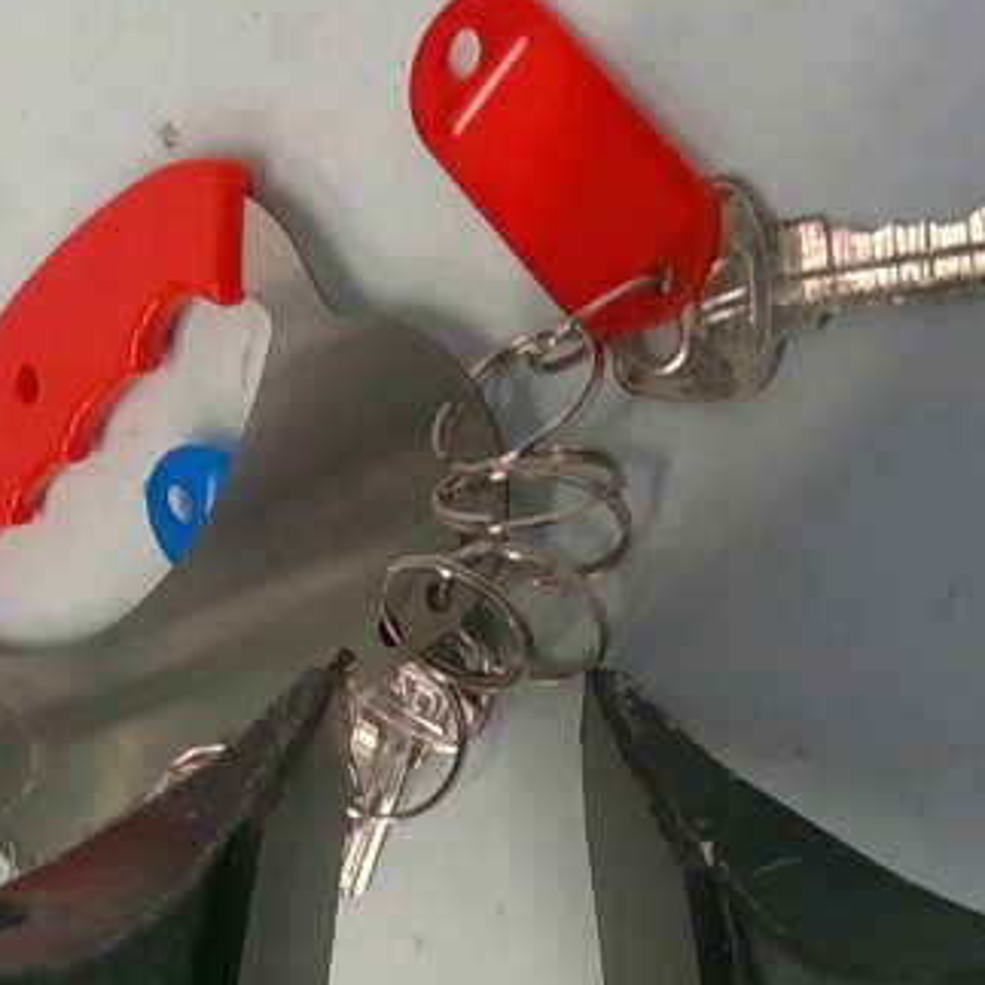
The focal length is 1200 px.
<question>Spin the picture half a turn in its own plane. Which side of the small blue key cap at (193,495) is the oblong red plastic tag at (629,169) on then, left or right?
a. right
b. left</question>
<answer>b</answer>
<question>After spinning the image a full circle, would the small blue key cap at (193,495) lie right or left of centre?
a. right
b. left</question>
<answer>b</answer>
